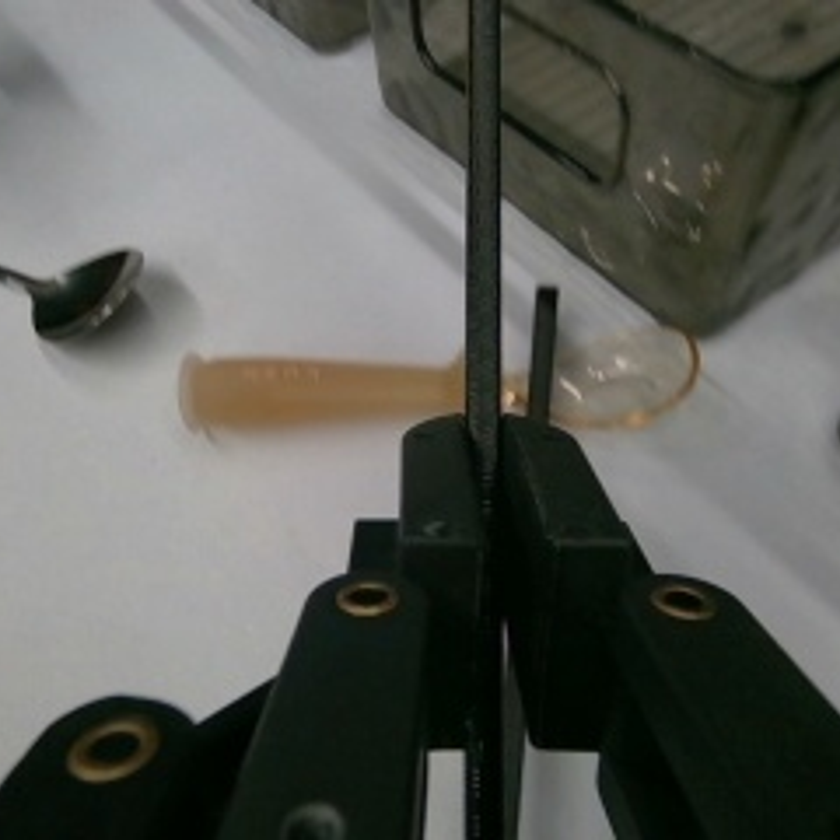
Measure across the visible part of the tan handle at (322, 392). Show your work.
Physical span ≈ 1.4 cm
Opposite edges: (322, 362), (322, 418)
Apparent span = 418 − 362 = 56 px
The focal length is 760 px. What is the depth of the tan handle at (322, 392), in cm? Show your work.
Distance = focal length × physical span / apparent span = 760 × 1.4 / 56 = 19.0 cm
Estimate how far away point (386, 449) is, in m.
0.195
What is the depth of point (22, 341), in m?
0.233
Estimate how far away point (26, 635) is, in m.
0.180
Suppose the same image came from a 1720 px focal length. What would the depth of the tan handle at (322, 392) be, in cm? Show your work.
Distance = focal length × physical span / apparent span = 1720 × 1.4 / 56 = 43.0 cm
